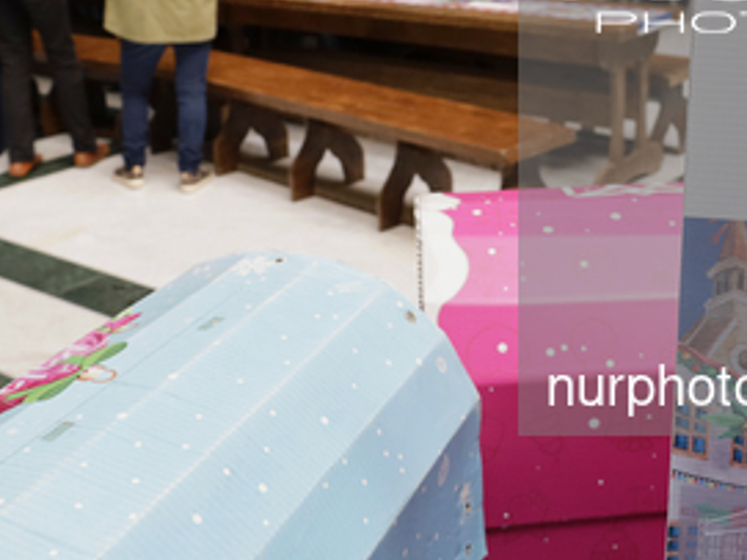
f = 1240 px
From the viewpoint of this photo, the wooden bench seen at (345, 125) is 5.0 m away.
